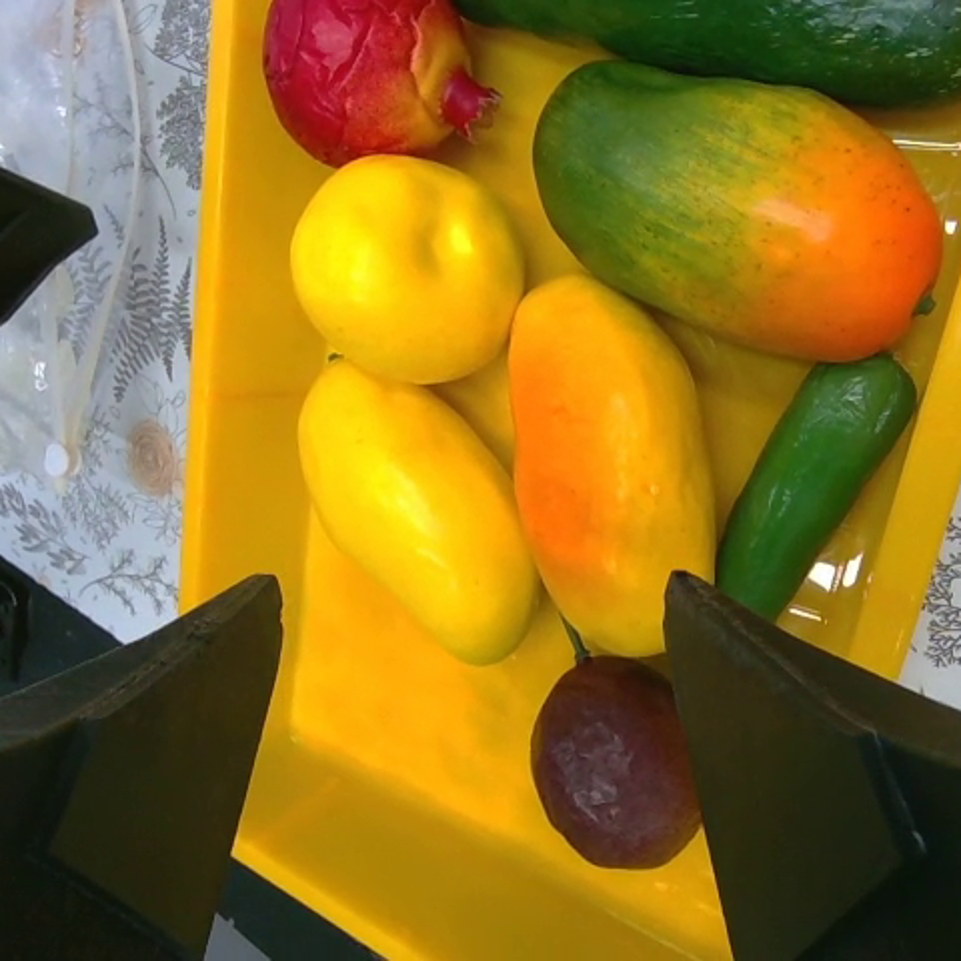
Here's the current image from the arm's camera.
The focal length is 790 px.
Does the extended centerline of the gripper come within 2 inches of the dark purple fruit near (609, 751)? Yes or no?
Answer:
no
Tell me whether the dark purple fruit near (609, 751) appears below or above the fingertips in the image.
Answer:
The dark purple fruit near (609, 751) appears below the fingertips in the image.
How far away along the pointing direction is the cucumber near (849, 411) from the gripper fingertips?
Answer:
About 2.7 inches.
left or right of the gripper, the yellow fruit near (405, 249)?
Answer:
Left, no doubt.
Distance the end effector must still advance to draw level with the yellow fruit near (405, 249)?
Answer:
It's 4.8 inches.
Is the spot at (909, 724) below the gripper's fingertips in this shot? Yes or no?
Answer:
Yes.
